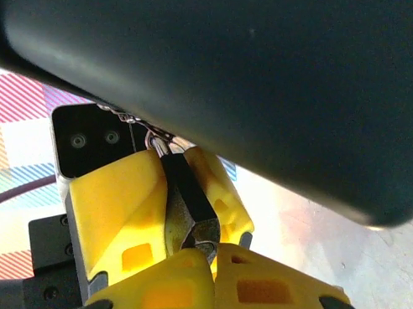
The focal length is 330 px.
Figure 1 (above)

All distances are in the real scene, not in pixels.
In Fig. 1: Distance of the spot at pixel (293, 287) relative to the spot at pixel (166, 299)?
27 mm
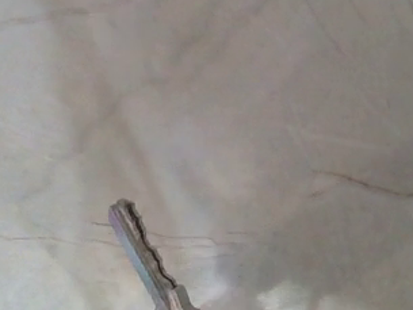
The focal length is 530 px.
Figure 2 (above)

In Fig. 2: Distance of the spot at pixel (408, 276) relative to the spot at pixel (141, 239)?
57 mm
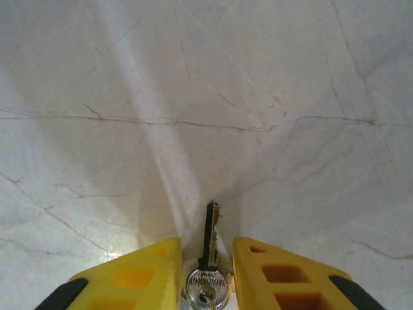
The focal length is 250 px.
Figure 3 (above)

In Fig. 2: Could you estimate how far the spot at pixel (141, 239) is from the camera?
121 mm
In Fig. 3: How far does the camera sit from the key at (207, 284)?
93 mm
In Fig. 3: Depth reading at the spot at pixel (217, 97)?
88 mm
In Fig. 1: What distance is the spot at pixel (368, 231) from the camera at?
197 mm
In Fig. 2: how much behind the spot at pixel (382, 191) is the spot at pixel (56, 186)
26 mm
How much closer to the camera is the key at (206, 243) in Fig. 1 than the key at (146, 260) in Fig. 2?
30 mm
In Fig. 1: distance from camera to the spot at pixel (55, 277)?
146 mm
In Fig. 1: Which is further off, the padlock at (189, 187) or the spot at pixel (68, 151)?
the spot at pixel (68, 151)
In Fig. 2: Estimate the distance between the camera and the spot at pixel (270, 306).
113 mm
